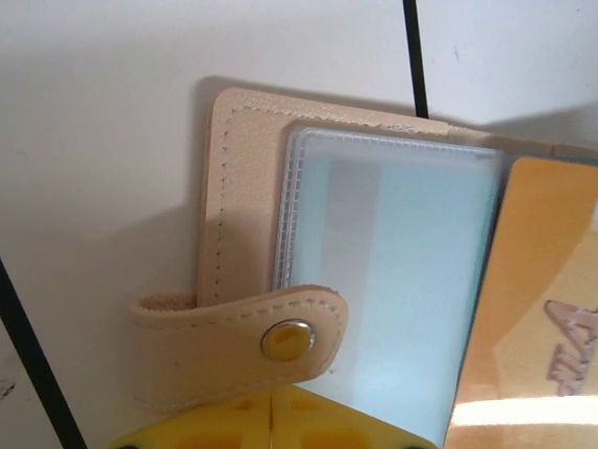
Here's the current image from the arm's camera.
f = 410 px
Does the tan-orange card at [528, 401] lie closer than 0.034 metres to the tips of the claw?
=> No.
